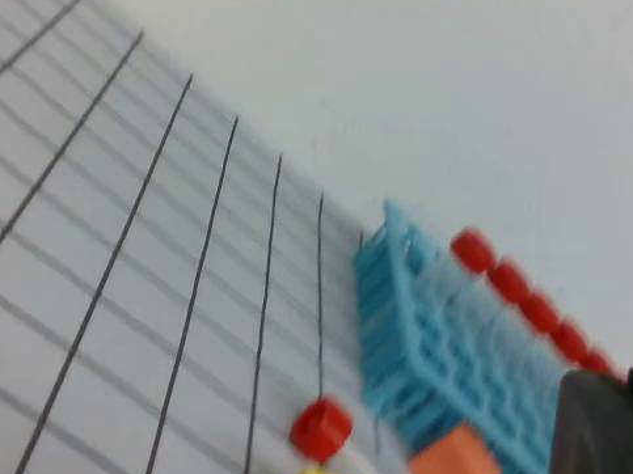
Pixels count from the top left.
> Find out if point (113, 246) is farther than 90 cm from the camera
no
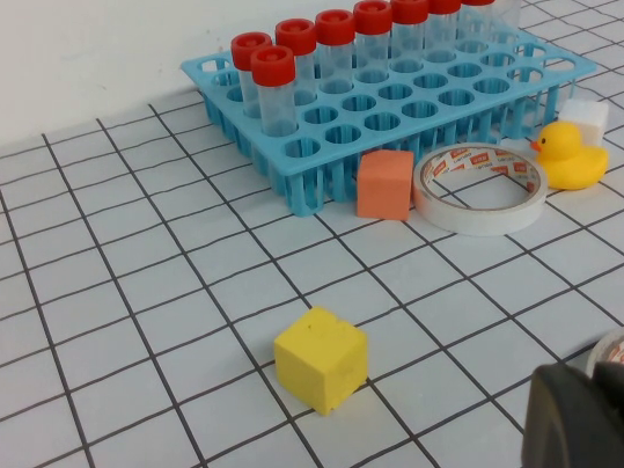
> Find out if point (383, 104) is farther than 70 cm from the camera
no
